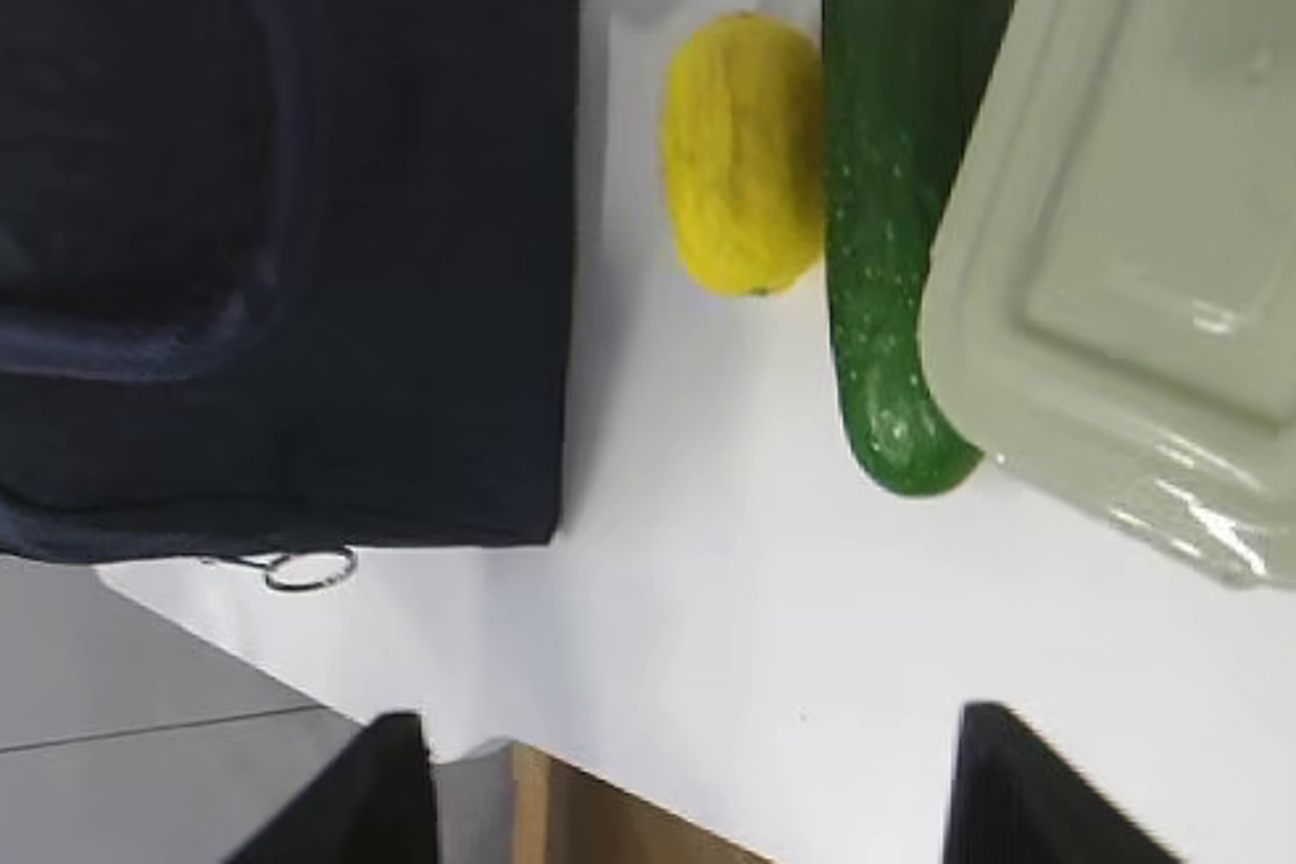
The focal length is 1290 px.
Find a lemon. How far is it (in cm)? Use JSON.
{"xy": [744, 101], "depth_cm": 30.6}
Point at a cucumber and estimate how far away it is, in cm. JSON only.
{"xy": [912, 3], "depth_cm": 27.2}
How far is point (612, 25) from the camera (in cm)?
40.4
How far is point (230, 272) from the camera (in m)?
0.294
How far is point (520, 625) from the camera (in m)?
0.454
